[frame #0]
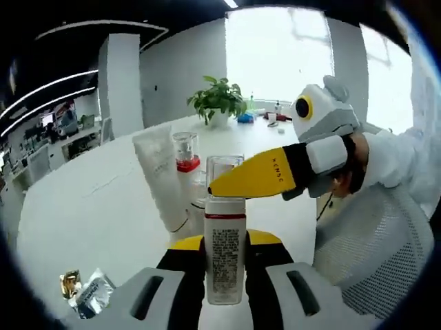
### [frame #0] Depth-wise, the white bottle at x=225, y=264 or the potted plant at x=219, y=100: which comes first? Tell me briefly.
That's the white bottle.

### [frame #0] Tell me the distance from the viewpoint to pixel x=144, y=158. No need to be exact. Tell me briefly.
It's 142 millimetres away.

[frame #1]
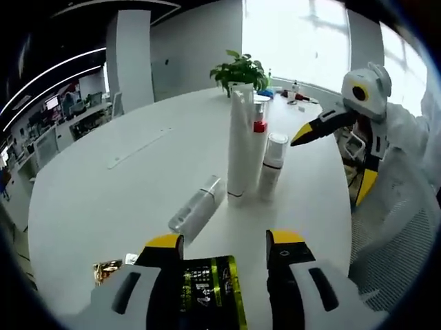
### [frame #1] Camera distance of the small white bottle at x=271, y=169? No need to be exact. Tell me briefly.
It's about 200 millimetres away.

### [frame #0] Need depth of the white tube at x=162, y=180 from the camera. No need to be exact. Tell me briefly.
Maybe 166 millimetres.

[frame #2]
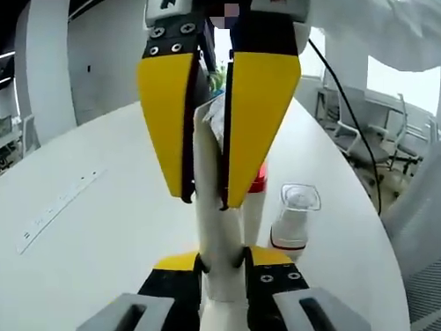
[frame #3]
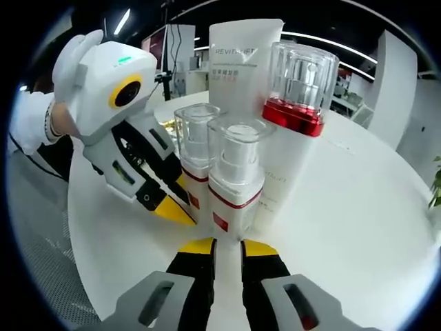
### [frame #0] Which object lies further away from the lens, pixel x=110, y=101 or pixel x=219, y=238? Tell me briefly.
That's pixel x=110, y=101.

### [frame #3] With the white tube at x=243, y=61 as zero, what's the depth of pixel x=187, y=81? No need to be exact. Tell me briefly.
Roughly 3194 millimetres.

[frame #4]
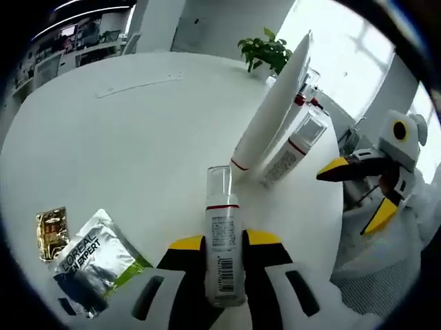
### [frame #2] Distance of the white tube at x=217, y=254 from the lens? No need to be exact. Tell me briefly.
Somewhere near 92 millimetres.

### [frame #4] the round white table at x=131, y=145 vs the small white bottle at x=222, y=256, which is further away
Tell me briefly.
Probably the round white table.

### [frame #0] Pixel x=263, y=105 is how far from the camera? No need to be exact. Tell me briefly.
About 2184 millimetres from the camera.

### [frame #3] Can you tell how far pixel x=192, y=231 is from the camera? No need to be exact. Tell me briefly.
Roughly 148 millimetres.

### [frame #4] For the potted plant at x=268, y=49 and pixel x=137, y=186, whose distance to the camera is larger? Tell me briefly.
I think the potted plant at x=268, y=49.

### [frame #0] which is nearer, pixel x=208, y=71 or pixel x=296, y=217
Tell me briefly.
Closer: pixel x=296, y=217

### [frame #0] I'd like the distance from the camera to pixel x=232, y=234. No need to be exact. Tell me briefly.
Approximately 89 millimetres.

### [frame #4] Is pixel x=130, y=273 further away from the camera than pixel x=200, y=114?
no

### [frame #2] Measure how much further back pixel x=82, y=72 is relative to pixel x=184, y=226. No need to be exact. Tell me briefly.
Pixel x=82, y=72 sits 2102 millimetres further back.

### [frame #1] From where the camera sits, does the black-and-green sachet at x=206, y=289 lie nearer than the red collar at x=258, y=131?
yes

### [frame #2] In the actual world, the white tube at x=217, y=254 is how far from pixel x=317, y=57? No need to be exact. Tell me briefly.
That's roughly 2571 millimetres.

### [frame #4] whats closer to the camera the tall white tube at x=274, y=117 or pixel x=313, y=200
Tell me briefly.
The tall white tube at x=274, y=117 is closest.

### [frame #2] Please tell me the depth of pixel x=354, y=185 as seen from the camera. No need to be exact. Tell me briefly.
308 millimetres from the camera.

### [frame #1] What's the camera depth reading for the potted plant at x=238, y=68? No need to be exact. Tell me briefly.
It's about 760 millimetres away.

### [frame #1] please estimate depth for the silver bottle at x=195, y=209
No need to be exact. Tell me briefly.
Roughly 205 millimetres.

